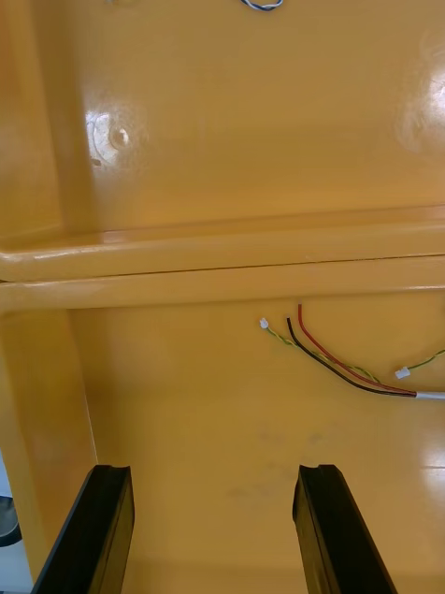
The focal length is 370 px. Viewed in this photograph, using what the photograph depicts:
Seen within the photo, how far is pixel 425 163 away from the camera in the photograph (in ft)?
0.687

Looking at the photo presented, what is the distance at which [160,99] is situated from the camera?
214 mm

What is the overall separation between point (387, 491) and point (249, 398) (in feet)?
0.394

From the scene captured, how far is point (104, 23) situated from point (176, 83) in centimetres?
5.3

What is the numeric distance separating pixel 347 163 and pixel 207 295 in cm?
11.7

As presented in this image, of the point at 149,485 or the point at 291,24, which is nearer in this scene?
the point at 291,24

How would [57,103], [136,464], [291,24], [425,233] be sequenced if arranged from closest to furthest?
1. [425,233]
2. [291,24]
3. [57,103]
4. [136,464]

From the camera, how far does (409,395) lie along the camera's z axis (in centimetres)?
23.8

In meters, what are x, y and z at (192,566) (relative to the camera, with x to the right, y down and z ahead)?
(-0.024, 0.216, 0.292)

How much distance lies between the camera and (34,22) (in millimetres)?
209

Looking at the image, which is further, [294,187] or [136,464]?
[136,464]

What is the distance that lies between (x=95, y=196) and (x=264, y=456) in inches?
8.29

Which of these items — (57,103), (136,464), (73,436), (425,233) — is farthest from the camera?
(136,464)

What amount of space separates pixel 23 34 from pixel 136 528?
347mm

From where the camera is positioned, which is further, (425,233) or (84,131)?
(84,131)

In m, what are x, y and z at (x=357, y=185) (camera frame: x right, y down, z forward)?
(0.079, -0.065, 0.215)

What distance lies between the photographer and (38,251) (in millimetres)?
177

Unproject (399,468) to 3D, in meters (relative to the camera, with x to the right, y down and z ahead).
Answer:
(0.122, 0.118, 0.255)

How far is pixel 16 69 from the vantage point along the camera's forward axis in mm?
198

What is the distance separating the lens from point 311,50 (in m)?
0.201

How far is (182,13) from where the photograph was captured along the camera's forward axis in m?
0.202

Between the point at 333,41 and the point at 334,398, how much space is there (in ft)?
0.695

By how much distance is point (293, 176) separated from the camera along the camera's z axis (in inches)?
8.57
